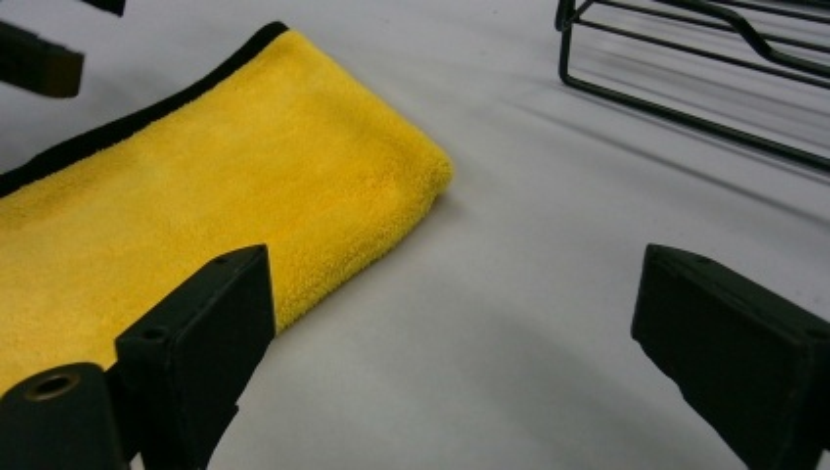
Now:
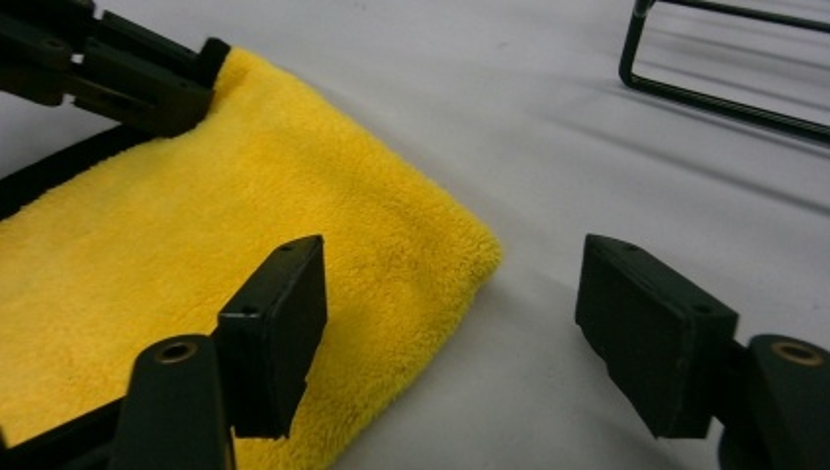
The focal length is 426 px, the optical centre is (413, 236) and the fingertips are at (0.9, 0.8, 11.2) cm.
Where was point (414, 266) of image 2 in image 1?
[397, 178]
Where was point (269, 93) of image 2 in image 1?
[312, 67]
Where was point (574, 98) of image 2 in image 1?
[527, 90]
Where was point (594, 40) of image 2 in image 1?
[548, 52]
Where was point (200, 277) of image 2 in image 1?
[256, 179]
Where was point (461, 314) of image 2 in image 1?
[423, 207]
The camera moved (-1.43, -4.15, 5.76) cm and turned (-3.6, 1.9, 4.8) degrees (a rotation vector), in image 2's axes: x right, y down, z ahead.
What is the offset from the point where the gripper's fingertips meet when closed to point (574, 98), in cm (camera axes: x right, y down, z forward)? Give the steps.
Same point in image 1: (527, 90)
Lens distortion: small
With the camera's turn undone = (527, 90) rotated by (3.6, -1.9, -4.8) degrees = (501, 52)
Disparity in x = 501 − 574 = -73 px
Pixels from centre = 501 − 413 = 88 px
Depth = (focal length × move right − pixels from centre × move ahead) ÷ disparity = (426 × (-1.43) − 88 × 5.76) ÷ (-73) = (-609.18 − 506.88) ÷ (-73) = -1116.06 ÷ (-73) = 15.3 cm
Right of the camera = (x − centre x) × depth ÷ focal length = (574 − 413) × 15.3 ÷ 426 = 5.8 cm
Down from the camera = (y − centre y) × depth ÷ focal length = (98 − 236) × 15.3 ÷ 426 = -5.0 cm
From the fingertips = (right, down, depth) − fingertips = (5.8, -5.0, 15.3) − (0.9, 0.8, 11.2) = (4.9, -5.8, 4.1) cm
Between the fingers? no
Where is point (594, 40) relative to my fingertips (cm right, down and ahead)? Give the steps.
Same point in image 1: (548, 52)
Lens distortion: small
With the camera's turn undone = (548, 52) rotated by (3.6, -1.9, -4.8) degrees = (519, 11)
Disparity in x = 519 − 594 = -75 px
Pixels from centre = 519 − 413 = 106 px
Depth = (focal length × move right − pixels from centre × move ahead) ÷ disparity = (426 × (-1.43) − 106 × 5.76) ÷ (-75) = (-609.18 − 610.56) ÷ (-75) = -1219.74 ÷ (-75) = 16.3 cm
Right of the camera = (x − centre x) × depth ÷ focal length = (594 − 413) × 16.3 ÷ 426 = 6.9 cm
Down from the camera = (y − centre y) × depth ÷ focal length = (40 − 236) × 16.3 ÷ 426 = -7.5 cm
From the fingertips = (right, down, depth) − fingertips = (6.9, -7.5, 16.3) − (0.9, 0.8, 11.2) = (6.0, -8.3, 5.1) cm
Between the fingers? no
